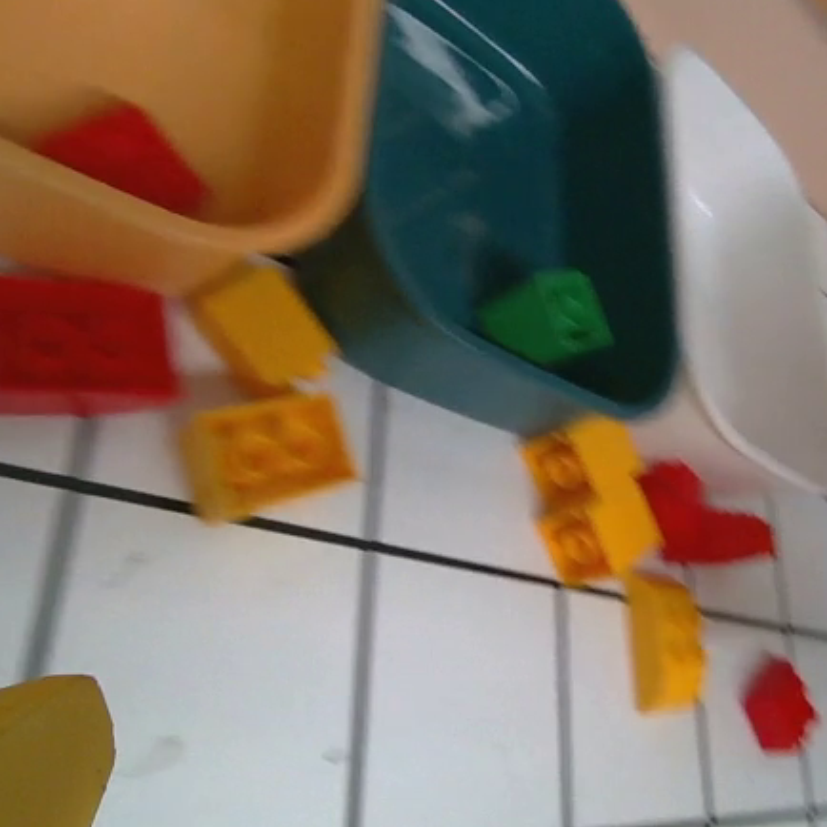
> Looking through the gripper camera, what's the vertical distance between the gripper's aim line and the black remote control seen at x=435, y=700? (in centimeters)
Not in frame.
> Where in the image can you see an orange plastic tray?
x=149, y=113
